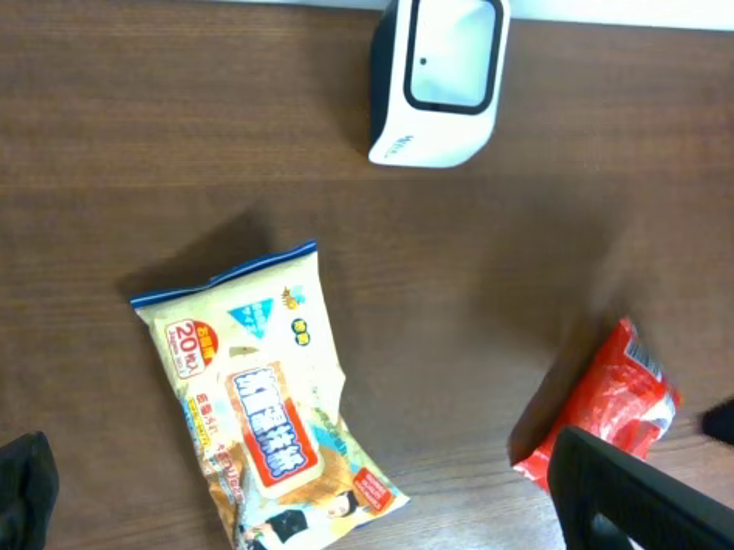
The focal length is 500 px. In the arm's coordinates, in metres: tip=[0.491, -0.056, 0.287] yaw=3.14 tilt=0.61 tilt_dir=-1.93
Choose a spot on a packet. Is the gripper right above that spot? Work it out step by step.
Packet: at (240, 332)
Spot straight below the gripper: (212, 369)
Gap right in the image ≈ 0.019 m
Gap up in the image ≈ 0.027 m
Image right, in the arm's axes = (cos(yaw), sin(yaw)) = (cos(3.14), sin(3.14)) = (-1.000, 0.002)
Image up, in the arm's axes = (-sin(yaw), cos(yaw)) = (-0.002, -1.000)
Move = gap right × image right + gap up × image up = 0.019 × (-1.000, 0.002) + 0.027 × (-0.002, -1.000) = (-0.019, -0.027) m
Target = tip + move = (0.491, -0.056) + (-0.019, -0.027) = (0.472, -0.083) m
Length of the move = √((-0.019)² + (-0.027)²) = 0.033 m
Lined up (within 0.02 m)? 0.033 ≥ 0.02, so no
